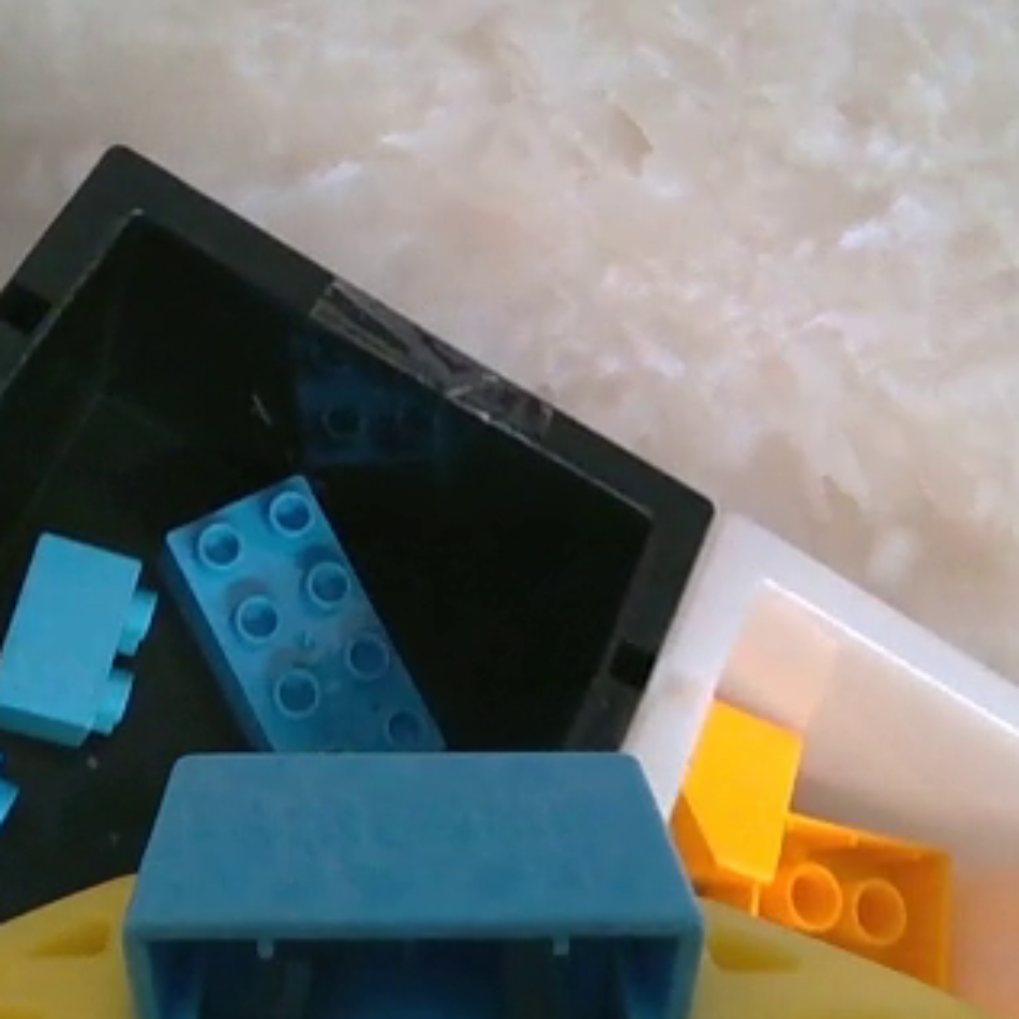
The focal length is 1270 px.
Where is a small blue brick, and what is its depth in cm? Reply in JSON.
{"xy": [59, 689], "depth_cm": 22.4}
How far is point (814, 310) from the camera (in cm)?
34.2
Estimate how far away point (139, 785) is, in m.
0.252
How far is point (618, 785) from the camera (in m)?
0.081
